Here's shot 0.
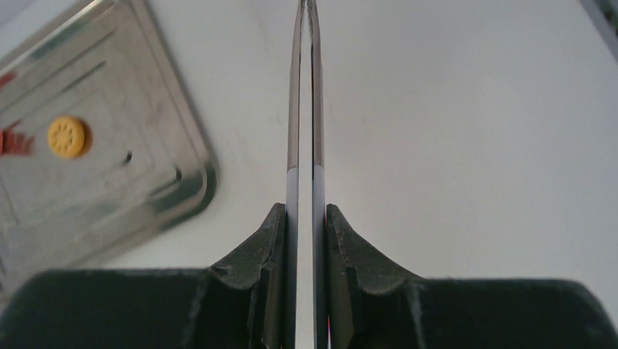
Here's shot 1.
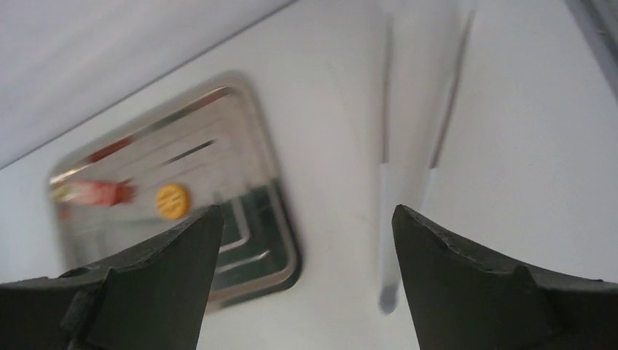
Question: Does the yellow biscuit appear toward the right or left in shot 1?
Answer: left

